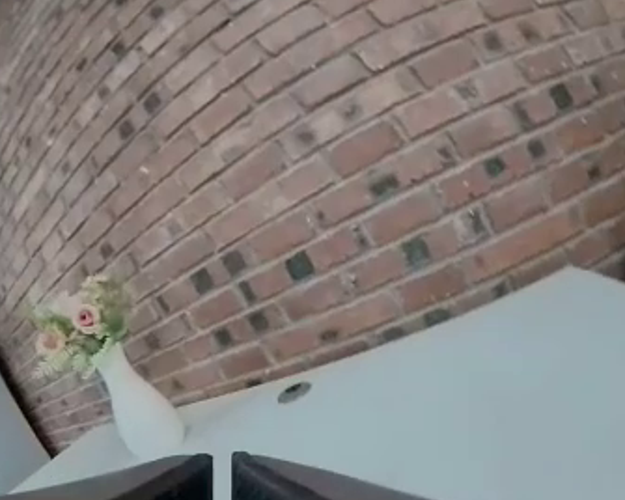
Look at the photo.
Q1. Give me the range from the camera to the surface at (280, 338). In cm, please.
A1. 51.2 cm.

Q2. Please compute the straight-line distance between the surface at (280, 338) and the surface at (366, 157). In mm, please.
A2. 346 mm.

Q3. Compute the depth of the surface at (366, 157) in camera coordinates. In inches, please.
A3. 18.8 in.

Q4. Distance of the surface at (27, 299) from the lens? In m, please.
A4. 0.592 m.

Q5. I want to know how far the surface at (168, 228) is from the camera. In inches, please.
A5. 20.3 in.

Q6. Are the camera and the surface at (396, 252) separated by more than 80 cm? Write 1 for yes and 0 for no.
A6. 0

